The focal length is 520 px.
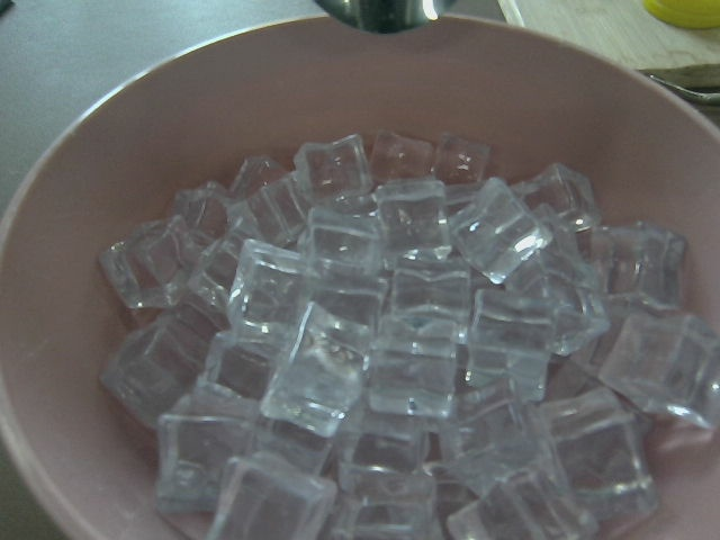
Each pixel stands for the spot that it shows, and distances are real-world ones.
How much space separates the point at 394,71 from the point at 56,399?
159 millimetres

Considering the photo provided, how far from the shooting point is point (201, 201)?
181mm

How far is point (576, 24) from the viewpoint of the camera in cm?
35.0

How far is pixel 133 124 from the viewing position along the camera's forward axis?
16.8cm

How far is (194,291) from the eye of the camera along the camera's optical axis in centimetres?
16.2

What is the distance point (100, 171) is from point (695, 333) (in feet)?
0.58

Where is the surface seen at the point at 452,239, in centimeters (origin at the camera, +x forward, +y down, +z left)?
(18.7, -1.2, -3.3)

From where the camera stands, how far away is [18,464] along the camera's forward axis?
0.304 ft

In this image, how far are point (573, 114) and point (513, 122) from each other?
0.02m

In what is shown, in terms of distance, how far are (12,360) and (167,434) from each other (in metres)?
0.04

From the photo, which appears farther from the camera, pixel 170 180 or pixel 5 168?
pixel 5 168

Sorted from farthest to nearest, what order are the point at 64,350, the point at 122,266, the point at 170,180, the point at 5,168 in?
1. the point at 5,168
2. the point at 170,180
3. the point at 122,266
4. the point at 64,350

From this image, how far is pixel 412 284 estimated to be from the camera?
171 millimetres

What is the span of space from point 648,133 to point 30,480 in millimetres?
188

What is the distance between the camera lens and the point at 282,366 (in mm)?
153

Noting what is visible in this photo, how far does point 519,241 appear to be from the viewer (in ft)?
0.56

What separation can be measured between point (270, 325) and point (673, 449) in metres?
0.11

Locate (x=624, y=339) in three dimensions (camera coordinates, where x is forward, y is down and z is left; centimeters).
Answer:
(14.7, 1.9, -7.4)

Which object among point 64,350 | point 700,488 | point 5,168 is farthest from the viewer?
point 5,168

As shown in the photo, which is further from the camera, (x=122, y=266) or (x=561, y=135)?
(x=561, y=135)

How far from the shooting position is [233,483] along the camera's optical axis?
123 mm

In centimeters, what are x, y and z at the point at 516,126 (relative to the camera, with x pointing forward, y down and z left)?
(20.1, -5.6, -6.0)
